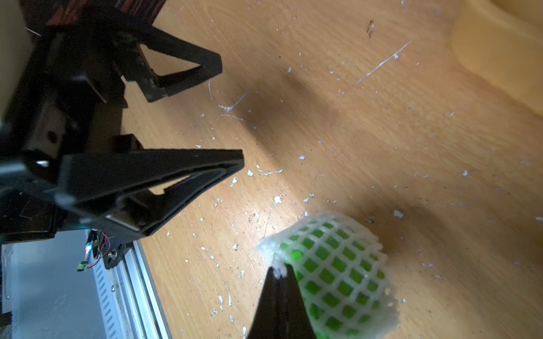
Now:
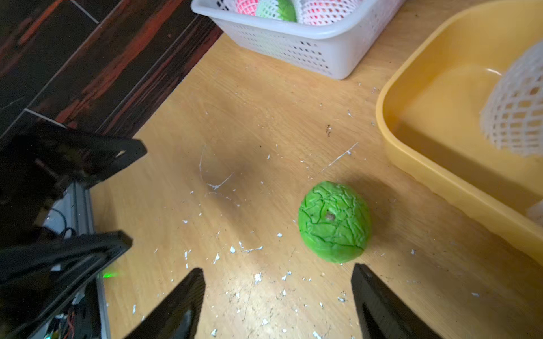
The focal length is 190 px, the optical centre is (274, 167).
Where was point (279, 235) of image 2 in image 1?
[301, 157]
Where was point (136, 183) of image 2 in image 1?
[143, 109]
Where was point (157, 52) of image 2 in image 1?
out of view
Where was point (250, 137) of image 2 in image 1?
[267, 46]
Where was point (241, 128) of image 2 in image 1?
[255, 36]
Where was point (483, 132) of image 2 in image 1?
out of view
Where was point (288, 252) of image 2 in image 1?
[311, 176]
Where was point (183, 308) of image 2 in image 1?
on the gripper
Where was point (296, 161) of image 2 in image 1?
[324, 72]
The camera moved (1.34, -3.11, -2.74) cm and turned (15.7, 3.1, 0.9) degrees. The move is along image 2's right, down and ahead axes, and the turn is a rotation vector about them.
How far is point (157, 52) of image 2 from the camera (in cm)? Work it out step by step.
Same point in image 1: out of view, so can't triangulate
Estimated depth ≈ 49.5 cm
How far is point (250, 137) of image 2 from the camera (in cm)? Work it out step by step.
Same point in image 1: (267, 46)
Lens distortion: small, but non-square pixels can throw off triangulation
Estimated depth ≈ 31.7 cm
